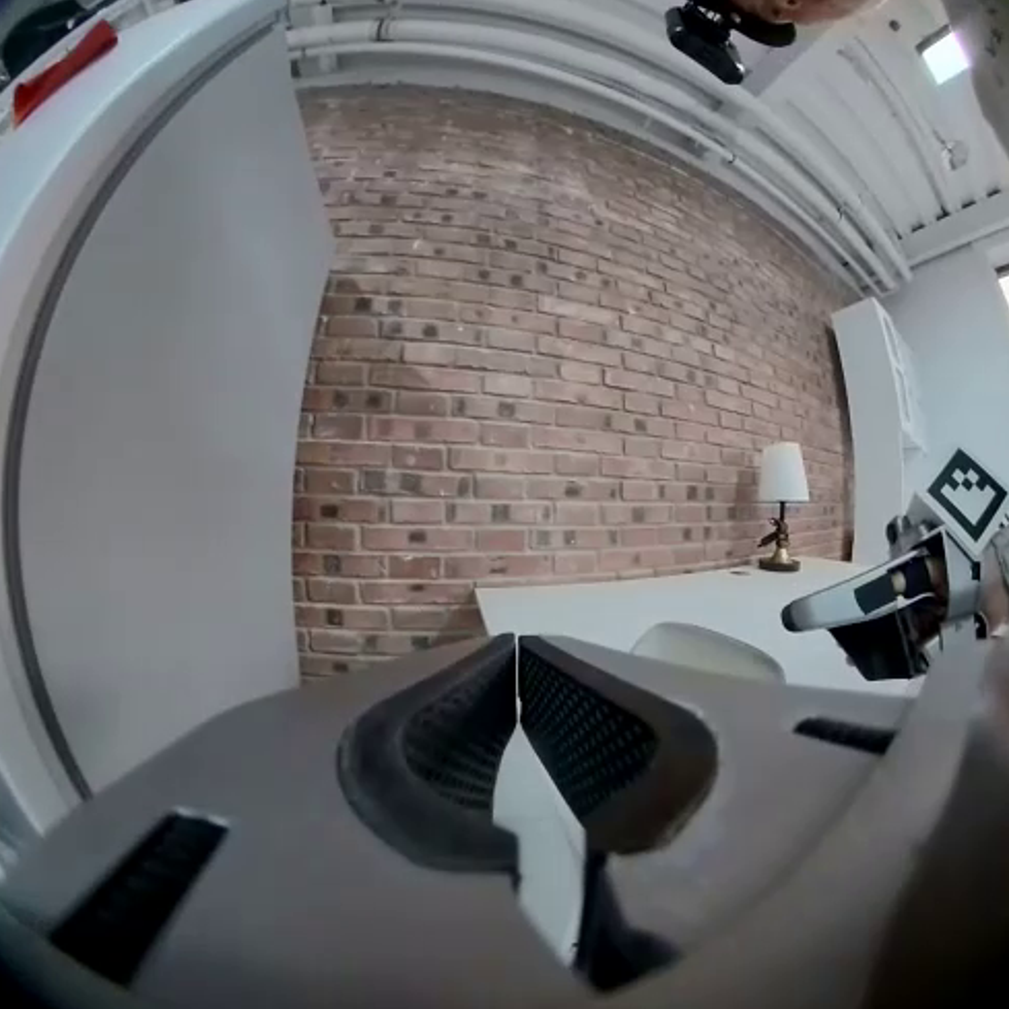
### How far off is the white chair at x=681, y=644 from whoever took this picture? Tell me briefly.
The depth of the white chair at x=681, y=644 is 11.7 inches.

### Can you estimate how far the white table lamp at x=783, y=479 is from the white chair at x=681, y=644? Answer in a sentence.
The straight-line distance between the white chair at x=681, y=644 and the white table lamp at x=783, y=479 is 30.0 inches.

